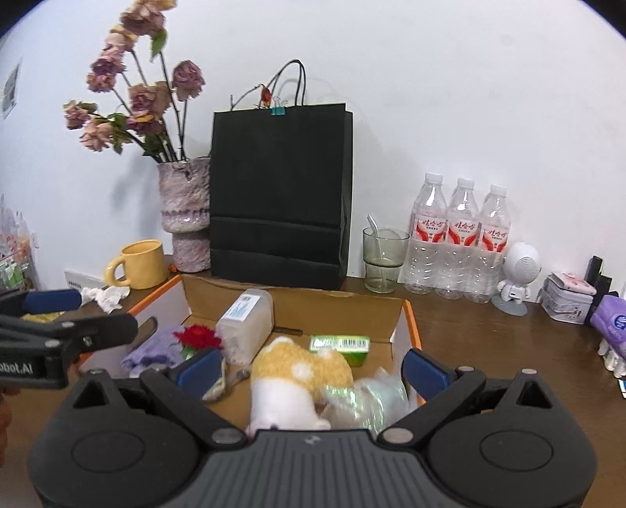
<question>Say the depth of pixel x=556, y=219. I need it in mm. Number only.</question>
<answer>427</answer>
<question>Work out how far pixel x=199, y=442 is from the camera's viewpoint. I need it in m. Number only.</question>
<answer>0.054</answer>
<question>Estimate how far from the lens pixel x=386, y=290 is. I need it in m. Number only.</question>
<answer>0.531</answer>
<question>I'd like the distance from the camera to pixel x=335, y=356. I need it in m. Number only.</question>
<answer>0.281</answer>
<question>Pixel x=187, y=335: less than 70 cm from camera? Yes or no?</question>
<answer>Yes</answer>
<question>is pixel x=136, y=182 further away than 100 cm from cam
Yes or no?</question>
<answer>No</answer>
